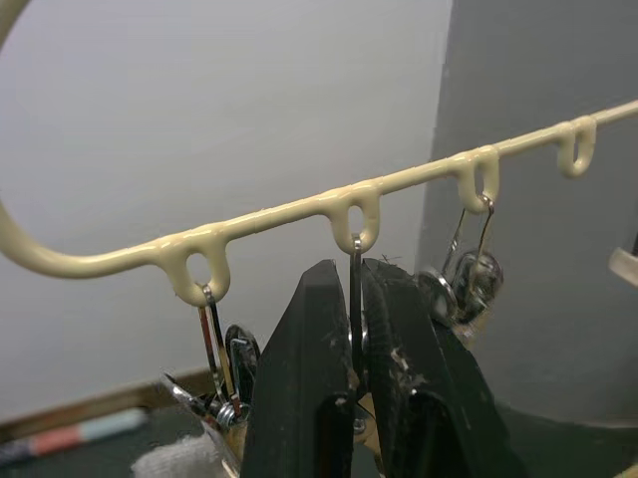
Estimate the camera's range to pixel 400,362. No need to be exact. ~0.06 m
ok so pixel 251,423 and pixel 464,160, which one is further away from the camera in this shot pixel 464,160
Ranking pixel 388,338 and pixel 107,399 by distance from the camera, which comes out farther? pixel 107,399
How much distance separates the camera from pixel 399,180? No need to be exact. ~0.11 m
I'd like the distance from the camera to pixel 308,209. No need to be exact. ~0.10 m
